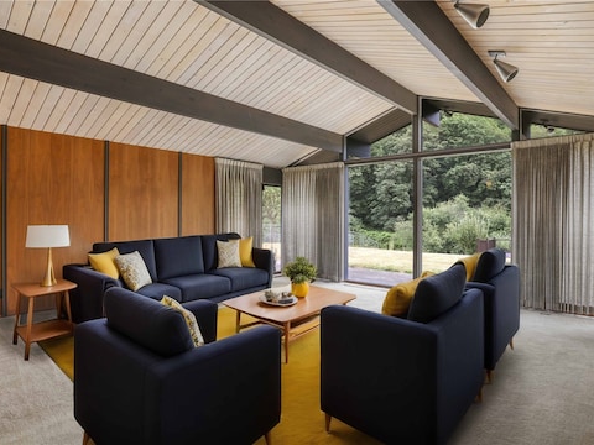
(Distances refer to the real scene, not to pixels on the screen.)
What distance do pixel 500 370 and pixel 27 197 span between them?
535 centimetres

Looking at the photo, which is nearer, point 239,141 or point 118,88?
point 118,88

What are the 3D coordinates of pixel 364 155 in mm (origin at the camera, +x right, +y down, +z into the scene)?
(1222, -1202, 6188)

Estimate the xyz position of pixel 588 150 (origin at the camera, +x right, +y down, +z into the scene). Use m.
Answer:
(3.49, -0.87, 3.90)

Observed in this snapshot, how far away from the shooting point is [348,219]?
6369 millimetres

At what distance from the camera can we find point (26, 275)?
4523 millimetres

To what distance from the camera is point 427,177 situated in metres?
7.99

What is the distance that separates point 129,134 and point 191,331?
13.2 ft

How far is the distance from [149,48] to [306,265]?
8.42 ft

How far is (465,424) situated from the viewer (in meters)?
2.00

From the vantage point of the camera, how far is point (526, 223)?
4304 millimetres

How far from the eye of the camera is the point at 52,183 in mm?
4658

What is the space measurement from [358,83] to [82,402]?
3.47 meters

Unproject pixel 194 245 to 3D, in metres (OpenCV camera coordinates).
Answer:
(-1.40, 0.32, 5.05)

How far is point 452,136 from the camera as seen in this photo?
17.5 ft

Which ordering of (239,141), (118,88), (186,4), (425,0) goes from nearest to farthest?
(425,0)
(186,4)
(118,88)
(239,141)

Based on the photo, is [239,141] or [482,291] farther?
[239,141]

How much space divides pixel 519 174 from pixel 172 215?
5.11 m

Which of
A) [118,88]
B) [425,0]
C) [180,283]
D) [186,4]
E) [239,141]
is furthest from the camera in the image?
[239,141]

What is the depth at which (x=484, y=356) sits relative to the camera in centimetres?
238

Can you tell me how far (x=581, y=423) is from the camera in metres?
1.96

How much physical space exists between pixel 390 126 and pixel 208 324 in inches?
185

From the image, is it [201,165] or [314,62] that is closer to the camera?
[314,62]
